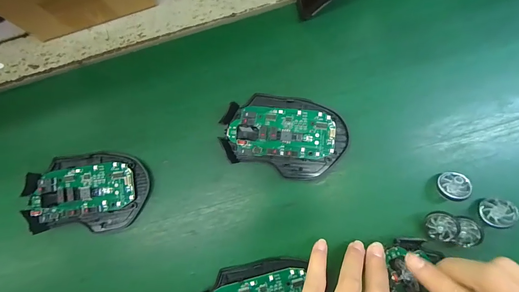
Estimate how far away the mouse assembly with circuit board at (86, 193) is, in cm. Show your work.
Endpoints: (21, 193), (151, 189)
True size ≈ 12.2 cm
Apparent size = √((151 − 21)² + (193 − 189)²) = 130 px
Focal length ≈ 290 px
Distance from the camera = focal length × true size ÷ apparent size = 290 × 12.2 ÷ 130 = 27.2 cm
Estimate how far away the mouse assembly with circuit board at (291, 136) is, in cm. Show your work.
Endpoints: (221, 118), (344, 151)
True size ≈ 11.9 cm
Apparent size = √((344 − 221)² + (151 − 118)²) = 127 px
Distance from the camera = focal length × true size ÷ apparent size = 290 × 11.9 ÷ 127 = 27.2 cm
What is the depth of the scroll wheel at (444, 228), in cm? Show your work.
Endpoints: (424, 226), (459, 226)
True size ≈ 3.0 cm
Apparent size = 459 − 424 = 35 px
Distance from the camera = focal length × true size ÷ apparent size = 290 × 3.0 ÷ 35 = 24.9 cm
